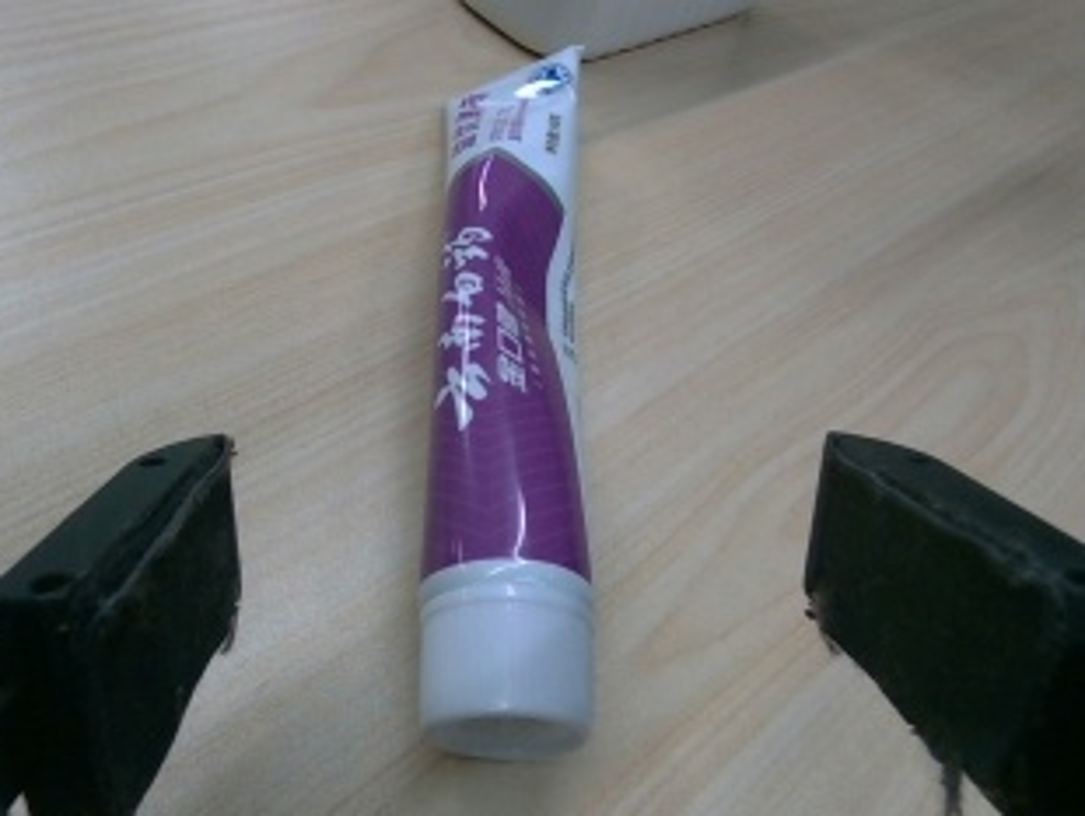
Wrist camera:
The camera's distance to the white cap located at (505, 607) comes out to 12 centimeters.
